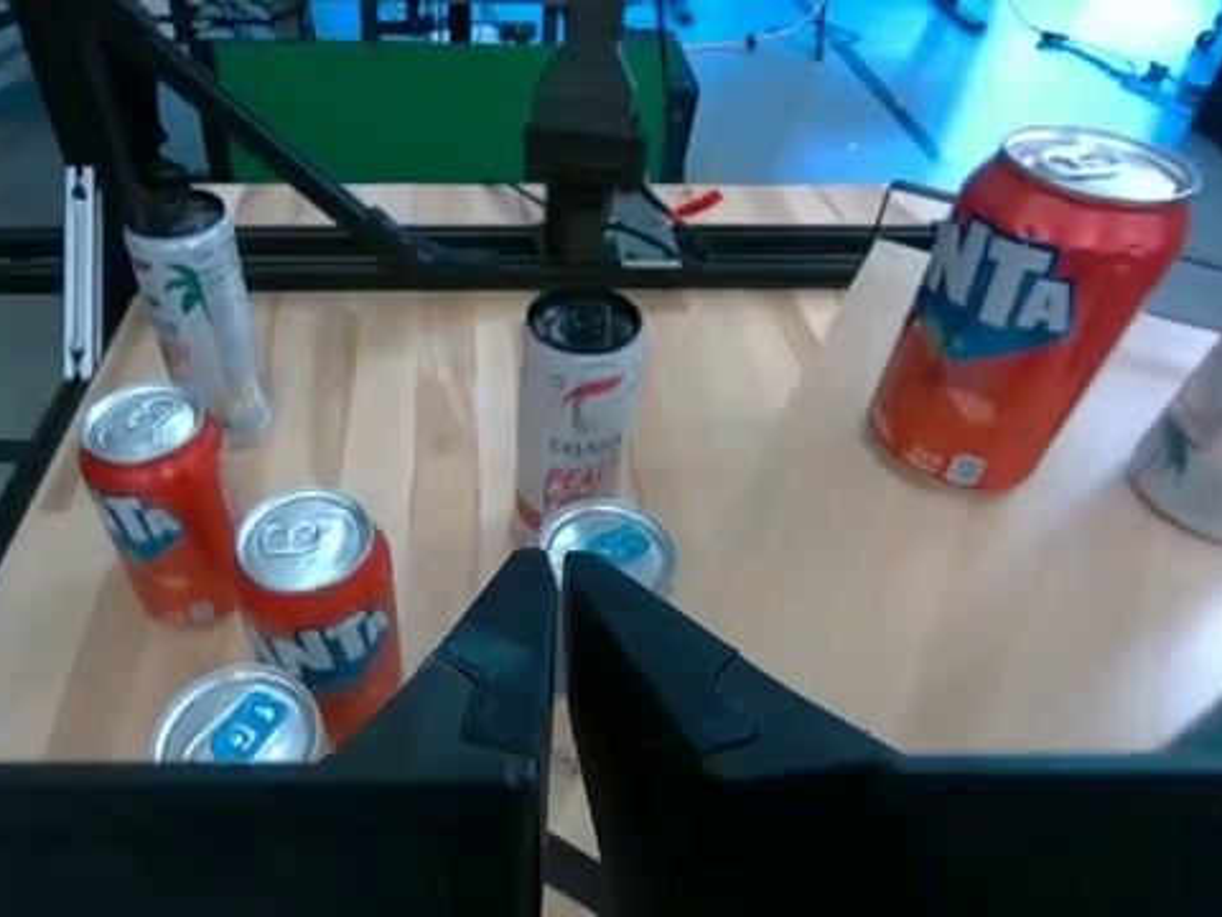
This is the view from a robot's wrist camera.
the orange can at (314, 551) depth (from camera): 32.3 cm
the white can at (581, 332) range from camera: 37.8 cm
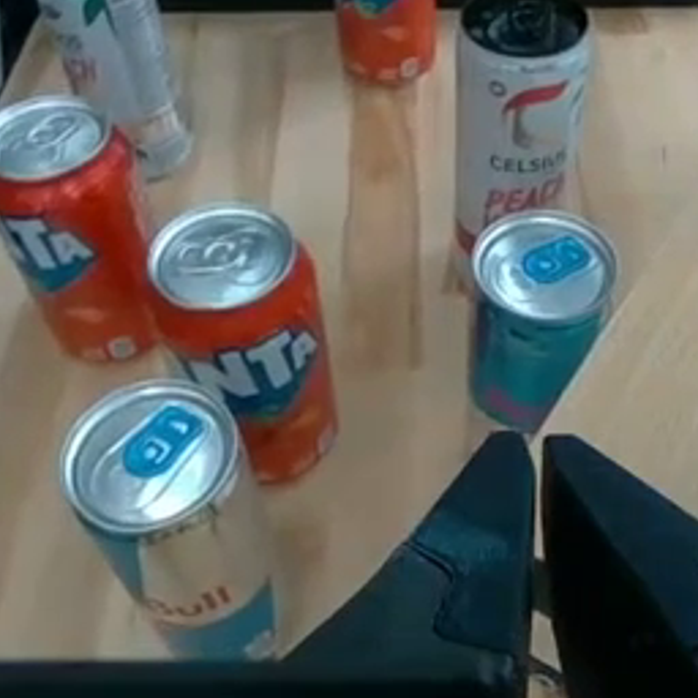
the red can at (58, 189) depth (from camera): 35.7 cm
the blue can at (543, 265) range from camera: 31.3 cm
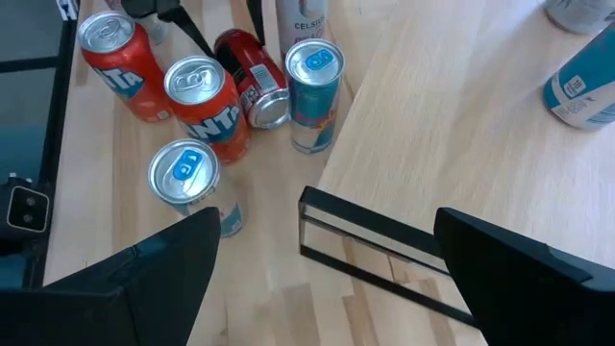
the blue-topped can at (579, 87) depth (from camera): 21.1 cm
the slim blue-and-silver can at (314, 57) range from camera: 27.4 cm
